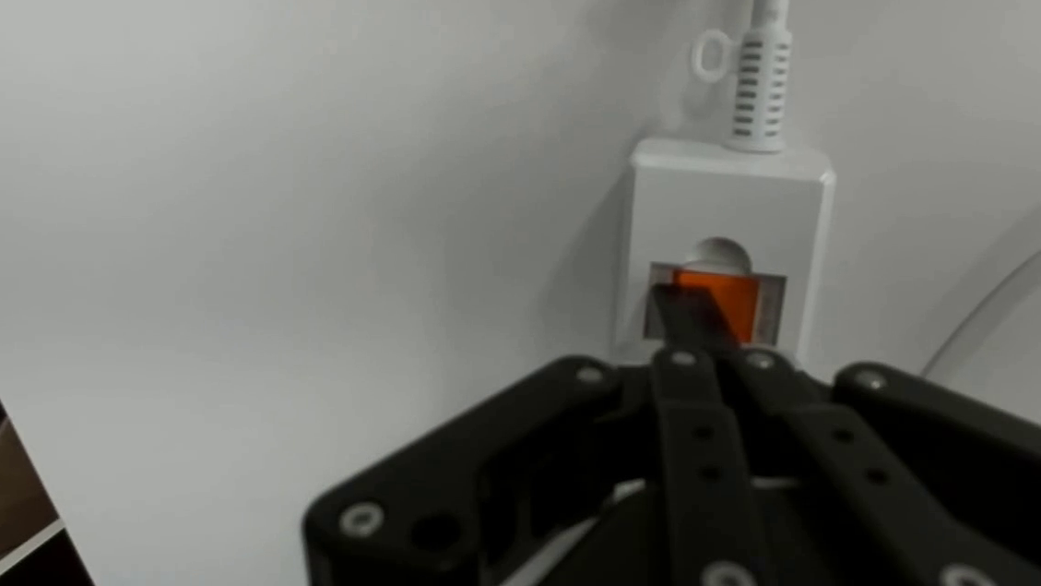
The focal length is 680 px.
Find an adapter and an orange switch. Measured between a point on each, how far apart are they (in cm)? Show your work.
Adapter: pixel (728, 206), depth ≈ 15.9 cm
Orange switch: pixel (732, 289), depth ≈ 16.5 cm
Gap in the image plane ≈ 2.0 cm
Depth gap = 16.5 - 15.9 = 0.6 cm
Distance = √(gap in the image plane² + depth gap²) = √(2.0² + 0.6²) = 2.1 cm
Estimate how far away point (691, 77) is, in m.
0.19
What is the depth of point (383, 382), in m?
0.24
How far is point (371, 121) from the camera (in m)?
0.22
